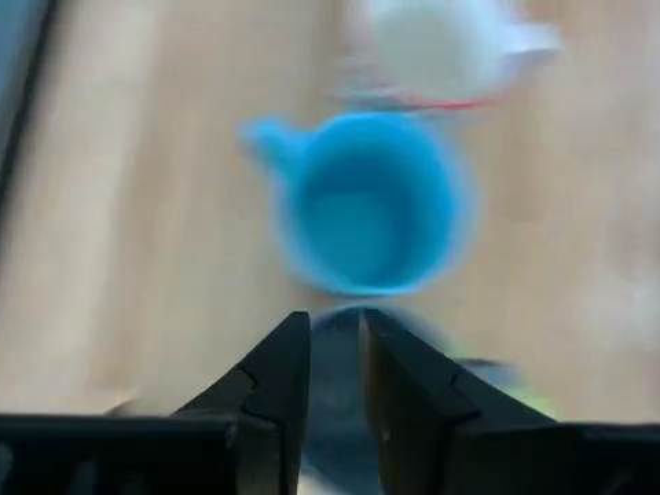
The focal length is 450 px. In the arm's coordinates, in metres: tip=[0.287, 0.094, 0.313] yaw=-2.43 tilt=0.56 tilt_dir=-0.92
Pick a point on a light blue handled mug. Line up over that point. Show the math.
Light blue handled mug: pixel (374, 198)
Where the gripper would land: (292, 344)
Offset right in the image ≈ 0.047 m
Offset up in the image ≈ 0.090 m
Image right, in the arm's axes = (cos(yaw), sin(yaw)) = (cos(-2.43), sin(-2.43)) = (-0.757, -0.653)
Image up, in the arm's axes = (-sin(yaw), cos(yaw)) = (0.653, -0.757)
Move = offset right · image right + offset up · image up = 0.047 · (-0.757, -0.653) + 0.090 · (0.653, -0.757) = (0.023, -0.099) m
Goal = tip + move = (0.287, 0.094) + (0.023, -0.099) = (0.310, -0.005) m
Length of the move = √(0.023² + (-0.099)²) = 0.102 m
Lined up before the move (within 0.02 m)? 0.102 ≥ 0.02, so no
